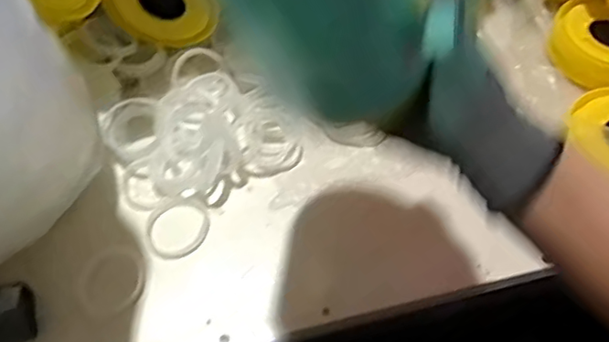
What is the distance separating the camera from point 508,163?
1.259ft

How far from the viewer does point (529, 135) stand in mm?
381

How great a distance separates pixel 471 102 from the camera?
0.385 meters

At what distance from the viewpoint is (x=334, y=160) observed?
2.099 feet

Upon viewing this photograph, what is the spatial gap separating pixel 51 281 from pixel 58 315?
0.123 feet

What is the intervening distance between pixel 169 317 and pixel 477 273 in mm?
302

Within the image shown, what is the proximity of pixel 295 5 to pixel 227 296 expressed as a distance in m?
0.323

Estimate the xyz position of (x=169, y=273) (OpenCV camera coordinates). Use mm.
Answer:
(-132, 101, 572)

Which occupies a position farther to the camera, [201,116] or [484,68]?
[201,116]

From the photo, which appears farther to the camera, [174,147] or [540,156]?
[174,147]

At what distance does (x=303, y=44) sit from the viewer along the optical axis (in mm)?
361

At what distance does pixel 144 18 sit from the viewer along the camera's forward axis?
0.674 m

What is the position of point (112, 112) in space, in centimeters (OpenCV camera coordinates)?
(-21.3, -6.5, 64.5)

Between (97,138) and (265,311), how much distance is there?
0.859 feet

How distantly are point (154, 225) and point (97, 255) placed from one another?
6.2cm

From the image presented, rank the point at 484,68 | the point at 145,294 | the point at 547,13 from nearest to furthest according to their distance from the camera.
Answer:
the point at 484,68
the point at 145,294
the point at 547,13

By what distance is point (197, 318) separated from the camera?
1.796 feet

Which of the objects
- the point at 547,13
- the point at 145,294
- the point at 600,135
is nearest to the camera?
the point at 145,294

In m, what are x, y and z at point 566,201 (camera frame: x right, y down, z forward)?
(0.169, 0.020, 0.377)

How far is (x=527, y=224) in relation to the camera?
0.393 meters

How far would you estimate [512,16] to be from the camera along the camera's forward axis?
80.3 cm

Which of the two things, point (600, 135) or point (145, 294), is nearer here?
point (145, 294)

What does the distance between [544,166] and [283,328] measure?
0.284m
